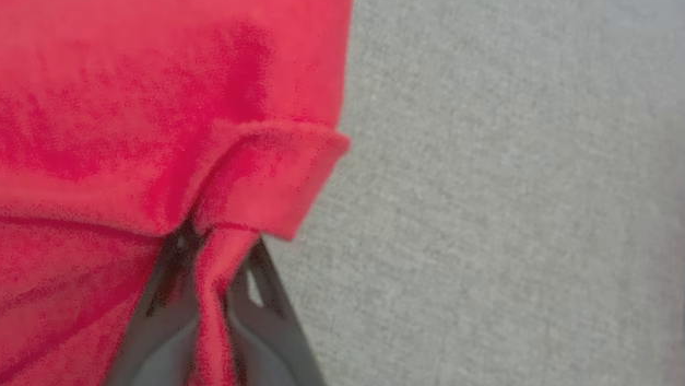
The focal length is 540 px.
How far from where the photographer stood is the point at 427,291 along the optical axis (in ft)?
0.581

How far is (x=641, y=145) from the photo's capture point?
0.246 m

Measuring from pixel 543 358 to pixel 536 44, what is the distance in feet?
0.422

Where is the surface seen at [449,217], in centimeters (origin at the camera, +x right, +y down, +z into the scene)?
(3.4, 0.8, 19.1)

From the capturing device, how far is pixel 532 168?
21.5 cm

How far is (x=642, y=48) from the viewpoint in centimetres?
27.5

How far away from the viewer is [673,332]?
21.5 cm

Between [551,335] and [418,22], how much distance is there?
0.122m

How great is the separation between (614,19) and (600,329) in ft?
0.493

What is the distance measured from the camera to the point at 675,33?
0.293 metres

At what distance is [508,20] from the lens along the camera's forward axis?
0.243m

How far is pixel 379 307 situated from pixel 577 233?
0.086m

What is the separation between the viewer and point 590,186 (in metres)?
0.224

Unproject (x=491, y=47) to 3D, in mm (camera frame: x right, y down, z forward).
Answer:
(57, -58, 232)

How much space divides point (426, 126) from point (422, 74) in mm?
22

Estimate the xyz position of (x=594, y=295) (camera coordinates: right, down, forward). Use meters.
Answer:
(0.085, 0.036, 0.205)

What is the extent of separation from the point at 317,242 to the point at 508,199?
0.076m

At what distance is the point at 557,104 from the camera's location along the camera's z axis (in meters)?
0.234
